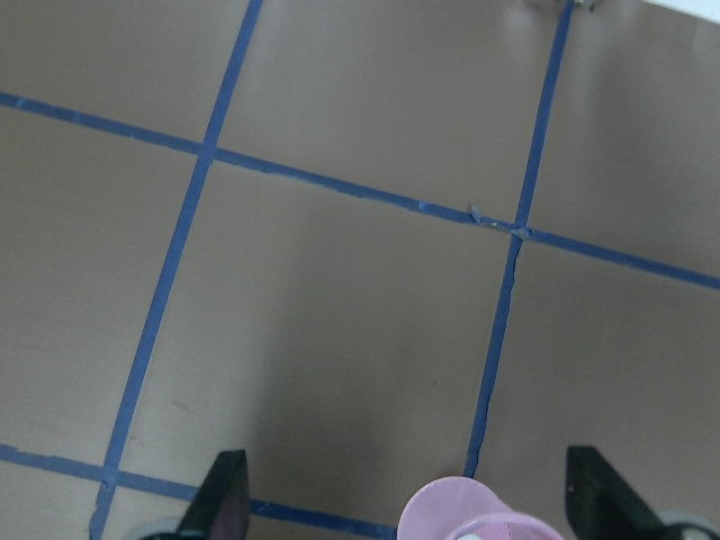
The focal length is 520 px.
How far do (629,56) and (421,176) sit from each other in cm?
21.3

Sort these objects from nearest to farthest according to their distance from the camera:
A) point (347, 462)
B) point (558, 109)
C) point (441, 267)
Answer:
point (347, 462) → point (441, 267) → point (558, 109)

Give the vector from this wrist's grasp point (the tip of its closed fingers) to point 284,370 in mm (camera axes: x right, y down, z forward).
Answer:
(-69, 13, 213)

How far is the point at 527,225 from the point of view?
408mm

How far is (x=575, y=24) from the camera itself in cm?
44.0

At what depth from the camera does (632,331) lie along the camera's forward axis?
0.41 metres

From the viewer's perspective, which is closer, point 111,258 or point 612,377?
point 111,258

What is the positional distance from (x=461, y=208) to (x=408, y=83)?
0.359 feet

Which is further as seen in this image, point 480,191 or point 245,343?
point 480,191

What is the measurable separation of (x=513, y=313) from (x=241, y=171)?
23.2cm

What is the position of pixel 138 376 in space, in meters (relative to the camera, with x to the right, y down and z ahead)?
(-0.156, 0.072, 0.362)

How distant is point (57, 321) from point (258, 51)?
24.9 centimetres

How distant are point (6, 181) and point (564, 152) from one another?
0.42 meters

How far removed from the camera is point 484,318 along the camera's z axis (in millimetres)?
394

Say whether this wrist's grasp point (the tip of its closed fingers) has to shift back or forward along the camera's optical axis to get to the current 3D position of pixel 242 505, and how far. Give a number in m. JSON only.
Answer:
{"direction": "back", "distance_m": 0.021}

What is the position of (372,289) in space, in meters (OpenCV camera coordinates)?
(0.007, 0.013, 0.388)

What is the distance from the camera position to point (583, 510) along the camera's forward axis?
0.441ft

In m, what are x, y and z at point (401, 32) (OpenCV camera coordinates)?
(0.031, -0.195, 0.423)

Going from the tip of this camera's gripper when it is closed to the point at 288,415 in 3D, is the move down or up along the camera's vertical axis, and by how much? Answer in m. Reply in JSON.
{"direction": "down", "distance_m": 0.044}

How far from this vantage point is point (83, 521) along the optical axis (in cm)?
34.6

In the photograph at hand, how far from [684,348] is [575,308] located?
0.09m

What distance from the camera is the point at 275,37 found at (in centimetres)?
41.1

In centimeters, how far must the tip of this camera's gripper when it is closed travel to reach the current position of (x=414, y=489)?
23.2

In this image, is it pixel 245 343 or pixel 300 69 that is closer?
pixel 245 343

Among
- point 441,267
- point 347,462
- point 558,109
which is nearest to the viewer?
point 347,462

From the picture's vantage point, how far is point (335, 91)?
409mm

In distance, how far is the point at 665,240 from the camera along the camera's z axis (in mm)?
419
